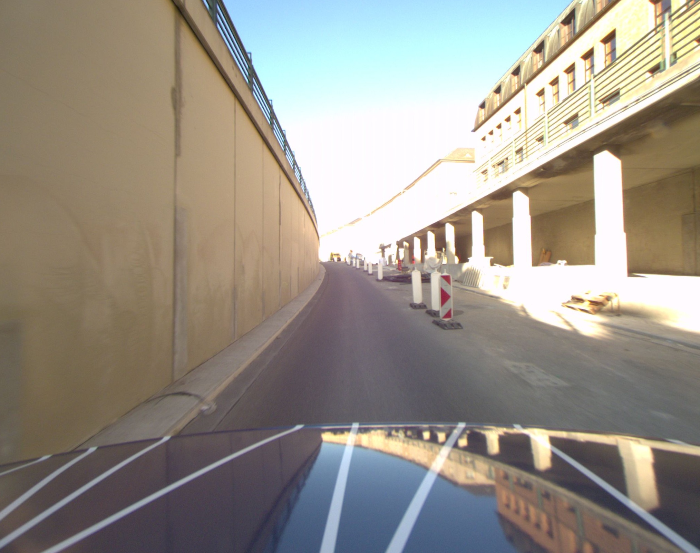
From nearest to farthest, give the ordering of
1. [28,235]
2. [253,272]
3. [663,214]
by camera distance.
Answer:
[28,235] < [253,272] < [663,214]

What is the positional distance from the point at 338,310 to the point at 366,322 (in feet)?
7.66

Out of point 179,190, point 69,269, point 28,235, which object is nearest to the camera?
point 28,235

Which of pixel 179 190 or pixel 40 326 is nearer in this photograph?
pixel 40 326

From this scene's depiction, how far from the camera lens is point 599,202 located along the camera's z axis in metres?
8.15

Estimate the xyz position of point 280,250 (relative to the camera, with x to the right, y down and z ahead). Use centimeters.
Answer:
(-220, -84, 1002)

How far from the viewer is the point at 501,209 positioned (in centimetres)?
1662

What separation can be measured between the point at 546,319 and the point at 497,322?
1.31 meters

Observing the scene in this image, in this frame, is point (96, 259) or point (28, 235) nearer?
point (28, 235)

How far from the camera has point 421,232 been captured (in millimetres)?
26293

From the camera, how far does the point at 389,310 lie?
34.5 ft

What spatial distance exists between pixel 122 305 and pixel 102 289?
0.97 ft

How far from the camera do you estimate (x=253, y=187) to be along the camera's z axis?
7.07 meters

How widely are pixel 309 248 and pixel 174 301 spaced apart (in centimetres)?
1416

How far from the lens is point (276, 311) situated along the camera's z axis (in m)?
9.43

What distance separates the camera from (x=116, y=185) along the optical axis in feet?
9.91

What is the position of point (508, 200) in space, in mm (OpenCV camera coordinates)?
(7343, -3523, 14257)

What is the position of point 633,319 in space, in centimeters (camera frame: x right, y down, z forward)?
(670, 100, 731)

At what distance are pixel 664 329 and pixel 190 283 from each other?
30.0 feet

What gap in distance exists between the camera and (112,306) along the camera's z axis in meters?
2.98

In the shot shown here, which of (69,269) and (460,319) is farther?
(460,319)

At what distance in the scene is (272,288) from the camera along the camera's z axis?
8.88m

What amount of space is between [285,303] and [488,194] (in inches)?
390
